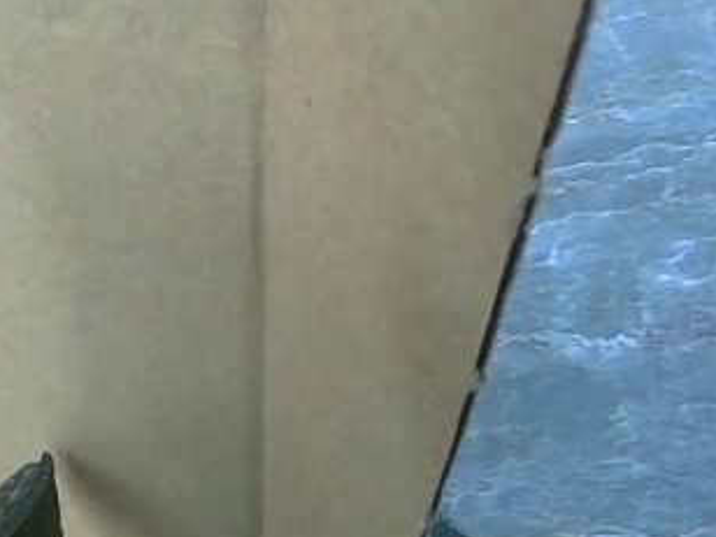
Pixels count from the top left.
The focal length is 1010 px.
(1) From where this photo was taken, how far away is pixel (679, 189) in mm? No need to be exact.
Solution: 263 millimeters
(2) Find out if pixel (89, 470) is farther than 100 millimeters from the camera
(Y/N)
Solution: Y
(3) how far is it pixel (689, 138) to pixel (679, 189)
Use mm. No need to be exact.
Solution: 15 millimeters
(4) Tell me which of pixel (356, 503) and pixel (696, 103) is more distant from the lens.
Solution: Pixel (696, 103)
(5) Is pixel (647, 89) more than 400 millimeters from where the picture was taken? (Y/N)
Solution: N
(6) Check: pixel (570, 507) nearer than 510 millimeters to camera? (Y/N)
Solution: Y
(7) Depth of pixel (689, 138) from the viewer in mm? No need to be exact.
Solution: 269 millimeters
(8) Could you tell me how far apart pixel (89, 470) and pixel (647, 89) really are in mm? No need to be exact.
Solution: 187 millimeters
